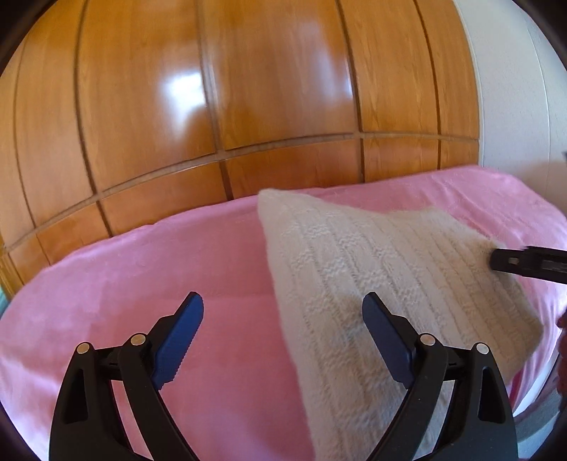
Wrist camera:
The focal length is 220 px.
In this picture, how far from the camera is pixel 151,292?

Approx. 262 mm.

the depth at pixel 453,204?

Approx. 379 mm.

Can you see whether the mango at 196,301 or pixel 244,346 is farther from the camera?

I can't answer that: there isn't a mango in the photo.

